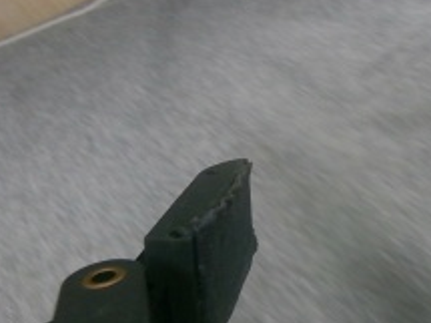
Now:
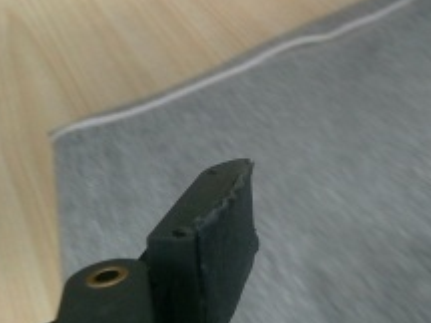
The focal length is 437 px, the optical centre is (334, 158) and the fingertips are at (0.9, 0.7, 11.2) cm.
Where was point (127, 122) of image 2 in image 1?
out of view
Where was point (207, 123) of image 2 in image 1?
[47, 52]
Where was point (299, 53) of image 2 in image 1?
out of view
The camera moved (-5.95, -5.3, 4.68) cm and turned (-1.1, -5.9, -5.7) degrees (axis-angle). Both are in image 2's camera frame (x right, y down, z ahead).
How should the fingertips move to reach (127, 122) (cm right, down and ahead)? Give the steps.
Same point in image 1: out of view, so can't triangulate
Depth by eye: about 17.4 cm
Right of the camera = (x - centre x) * depth / focal length = (127 - 334) * 17.4 / 437 = -8.2 cm
Down from the camera = (y - centre y) * depth / focal length = (122 - 158) * 17.4 / 437 = -1.4 cm
From the fingertips = (right, down, depth) - fingertips = (-8.2, -1.4, 17.4) - (0.9, 0.7, 11.2) = (-9.1, -2.1, 6.2) cm
Between the fingers? no
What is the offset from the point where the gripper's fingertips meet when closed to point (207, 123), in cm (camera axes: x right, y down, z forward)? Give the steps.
Same point in image 1: (47, 52)
Lens distortion: small
Corrected for the turn = (47, 52) rotated by (1.1, 5.9, 5.7) degrees = (118, 25)
Shift in y = 25 - 123 = -98 px
Pixels from centre = 25 - 158 = -133 px
Depth = (focal length * move down - pixels from centre * move ahead) / shift = (437 * (-5.3) - (-133) * 4.68) / (-98) = (-2316.1 - (-622.44)) / (-98) = -1693.66 / (-98) = 17.3 cm
Right of the camera = (x - centre x) * depth / focal length = (207 - 334) * 17.3 / 437 = -5.0 cm
Down from the camera = (y - centre y) * depth / focal length = (123 - 158) * 17.3 / 437 = -1.4 cm
From the fingertips = (right, down, depth) - fingertips = (-5.0, -1.4, 17.3) - (0.9, 0.7, 11.2) = (-5.9, -2.1, 6.1) cm
Between the fingers? no
